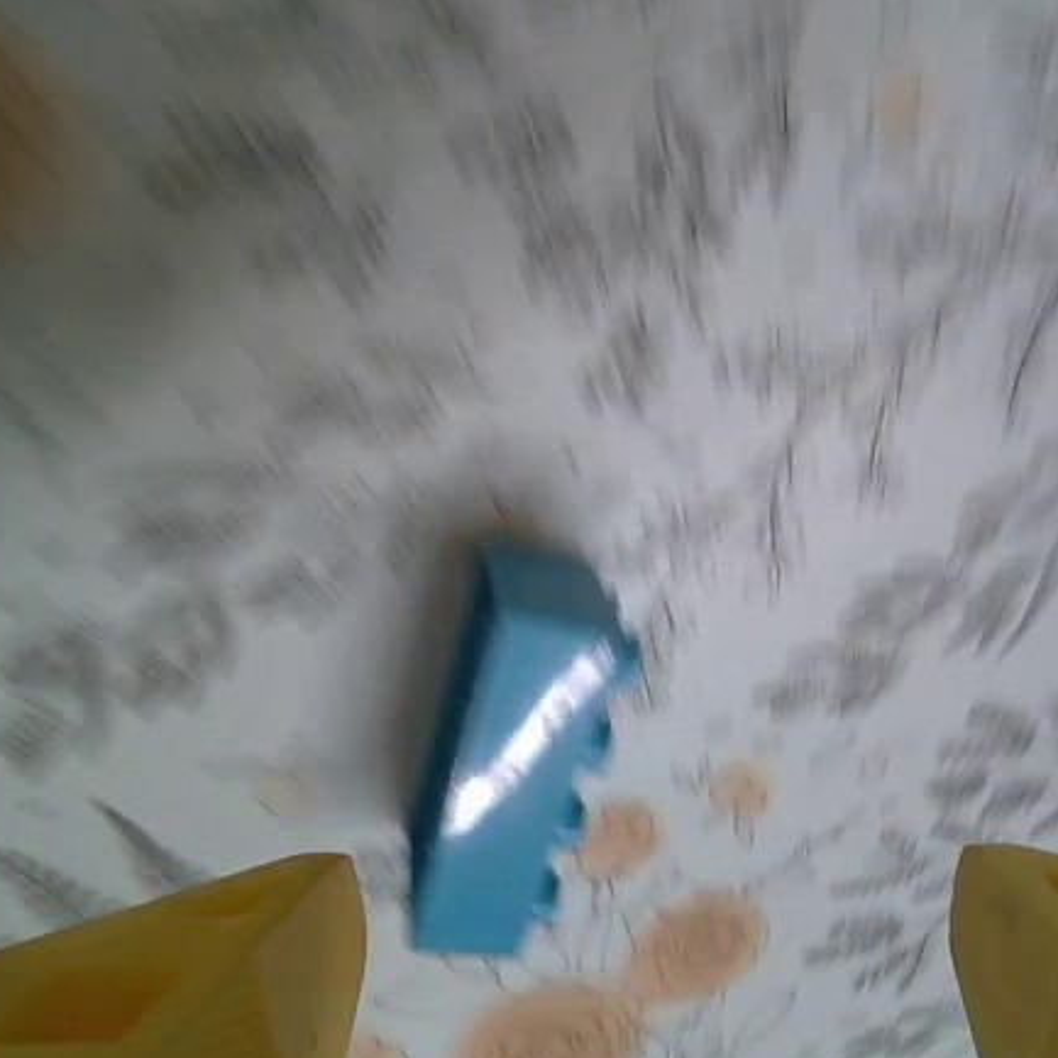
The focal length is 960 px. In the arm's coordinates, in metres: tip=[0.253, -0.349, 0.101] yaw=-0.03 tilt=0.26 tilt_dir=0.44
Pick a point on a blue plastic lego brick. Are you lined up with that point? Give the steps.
Blue plastic lego brick: pixel (546, 651)
Going straight down, the gripper lands at: (569, 659)
Error right in the picture ≈ -0.004 m
Error up in the picture ≈ 0.002 m
Picture right, in the arm's axes = (cos(yaw), sin(yaw)) = (cos(-0.03), sin(-0.03)) = (1.000, -0.030)
Picture up, in the arm's axes = (-sin(yaw), cos(yaw)) = (0.030, 1.000)
Move = error right × picture right + error up × picture up = -0.004 × (1.000, -0.030) + 0.002 × (0.030, 1.000) = (-0.004, 0.002) m
Target = tip + move = (0.253, -0.349) + (-0.004, 0.002) = (0.249, -0.347) m
Distance to move = √((-0.004)² + 0.002²) = 0.004 m
Lined up (within 0.02 m)? 0.004 < 0.02, so yes
